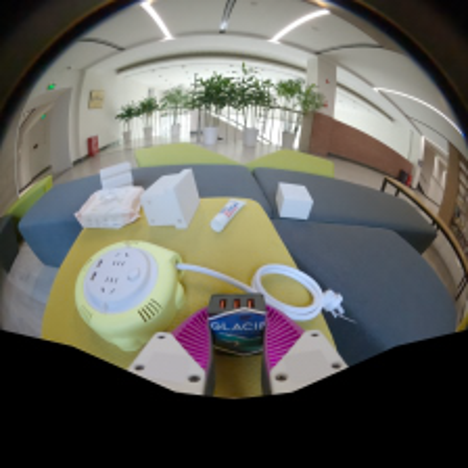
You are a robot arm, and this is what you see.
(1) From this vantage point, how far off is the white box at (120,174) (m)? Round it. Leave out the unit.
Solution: 0.45
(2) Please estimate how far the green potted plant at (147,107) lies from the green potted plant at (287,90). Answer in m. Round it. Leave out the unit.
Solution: 4.16
